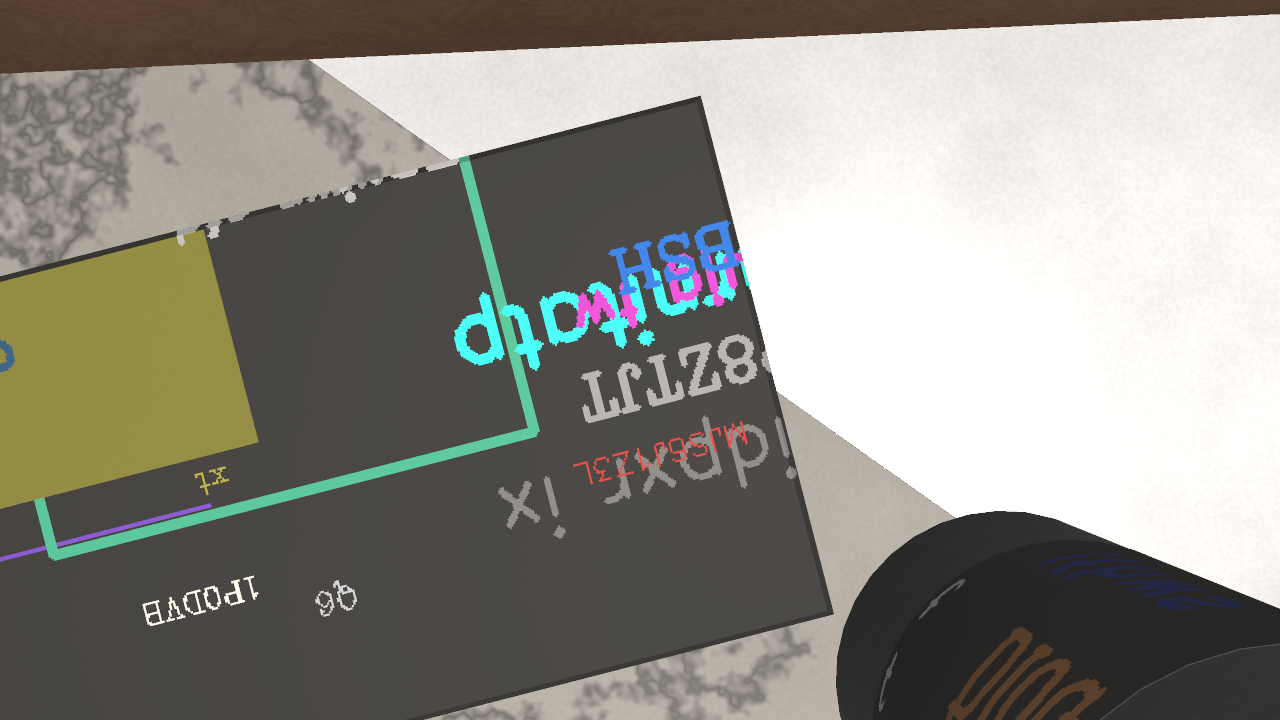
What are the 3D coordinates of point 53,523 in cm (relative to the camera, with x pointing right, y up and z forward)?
(-7.4, -2.1, 18.0)

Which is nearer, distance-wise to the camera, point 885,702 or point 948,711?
point 948,711

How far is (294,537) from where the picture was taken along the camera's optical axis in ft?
0.589

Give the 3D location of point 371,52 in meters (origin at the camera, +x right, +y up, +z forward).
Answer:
(-0.047, 0.054, 0.250)

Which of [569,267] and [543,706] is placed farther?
[543,706]

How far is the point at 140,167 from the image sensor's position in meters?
0.256

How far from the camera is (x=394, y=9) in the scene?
22.0 centimetres

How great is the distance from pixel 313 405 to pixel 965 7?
0.129 m

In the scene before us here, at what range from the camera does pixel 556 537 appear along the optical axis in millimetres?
180

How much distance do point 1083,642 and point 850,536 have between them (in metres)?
0.098

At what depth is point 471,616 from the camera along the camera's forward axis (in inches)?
7.08

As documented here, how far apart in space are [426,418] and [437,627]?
0.026m

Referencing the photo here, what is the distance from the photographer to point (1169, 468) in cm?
25.4

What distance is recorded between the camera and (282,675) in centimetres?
18.0

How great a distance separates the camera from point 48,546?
0.590 ft

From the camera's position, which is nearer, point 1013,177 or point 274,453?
point 274,453

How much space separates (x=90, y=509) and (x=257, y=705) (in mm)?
33

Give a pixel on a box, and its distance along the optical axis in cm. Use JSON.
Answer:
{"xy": [398, 444], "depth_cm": 18.0}
